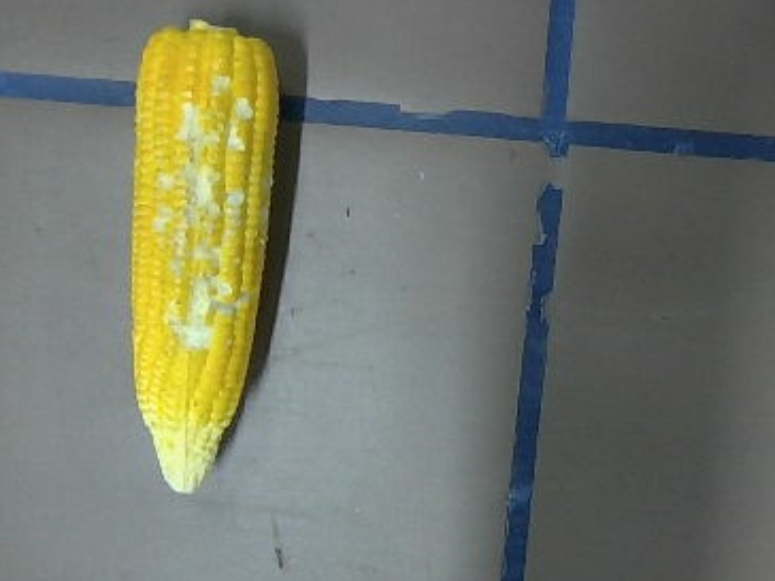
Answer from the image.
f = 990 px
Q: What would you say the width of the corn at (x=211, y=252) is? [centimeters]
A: 4.9 centimeters.
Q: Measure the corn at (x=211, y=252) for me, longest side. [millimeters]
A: 182 millimeters.
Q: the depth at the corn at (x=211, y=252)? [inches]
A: 14.2 inches.
